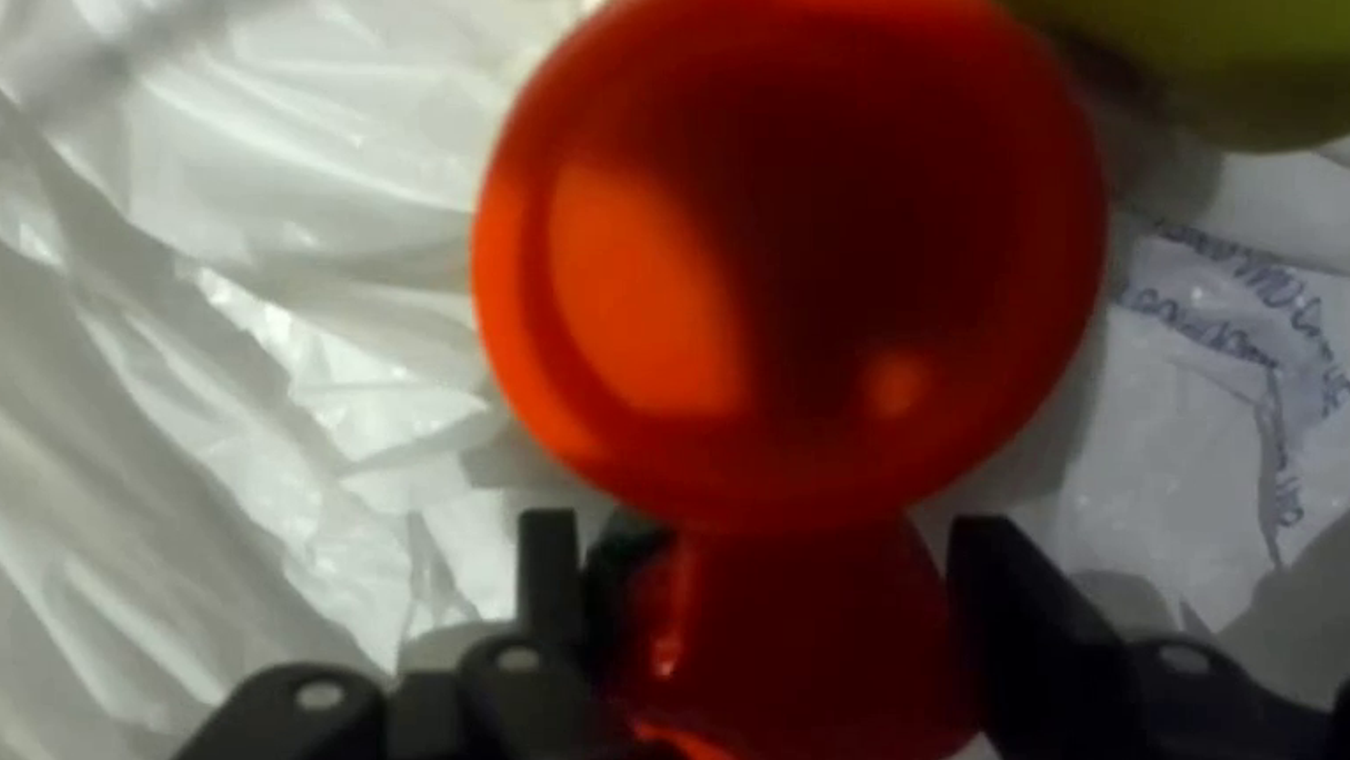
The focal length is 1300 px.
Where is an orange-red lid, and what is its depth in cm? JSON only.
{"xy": [790, 218], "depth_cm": 10.6}
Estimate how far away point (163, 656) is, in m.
0.165
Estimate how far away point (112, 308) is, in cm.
15.8
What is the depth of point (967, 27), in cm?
9.5
